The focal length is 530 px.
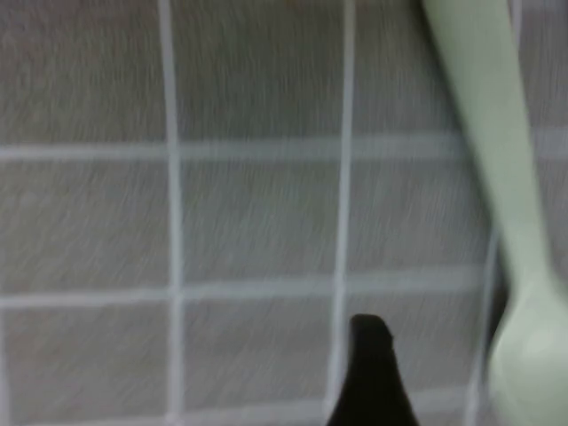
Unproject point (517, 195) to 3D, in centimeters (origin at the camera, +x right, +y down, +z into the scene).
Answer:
(7.3, -0.8, 16.7)

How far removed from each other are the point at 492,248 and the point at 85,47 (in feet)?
0.44

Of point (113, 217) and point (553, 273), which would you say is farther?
point (553, 273)

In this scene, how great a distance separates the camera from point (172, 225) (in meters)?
0.15

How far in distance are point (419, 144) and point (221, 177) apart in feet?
0.20

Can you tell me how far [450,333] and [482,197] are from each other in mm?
45

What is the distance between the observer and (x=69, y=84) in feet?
0.45

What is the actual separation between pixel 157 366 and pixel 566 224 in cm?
14.1

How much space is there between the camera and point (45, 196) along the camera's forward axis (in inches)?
5.61

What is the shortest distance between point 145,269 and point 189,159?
0.110 feet

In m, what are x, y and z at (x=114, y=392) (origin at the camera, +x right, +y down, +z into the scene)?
(-0.048, 0.050, 0.157)

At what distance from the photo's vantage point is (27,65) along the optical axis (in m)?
0.14

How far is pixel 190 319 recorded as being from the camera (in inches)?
6.18

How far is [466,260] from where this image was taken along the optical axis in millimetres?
171

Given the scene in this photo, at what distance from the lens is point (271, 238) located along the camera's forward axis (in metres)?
0.16

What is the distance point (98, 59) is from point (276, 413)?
0.12m

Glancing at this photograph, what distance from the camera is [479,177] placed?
168 mm

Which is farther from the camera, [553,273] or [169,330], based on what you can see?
[553,273]

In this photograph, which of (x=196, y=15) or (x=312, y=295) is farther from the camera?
(x=312, y=295)

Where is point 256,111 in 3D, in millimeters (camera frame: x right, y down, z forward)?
(-7, -30, 148)

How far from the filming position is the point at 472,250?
17.1 cm
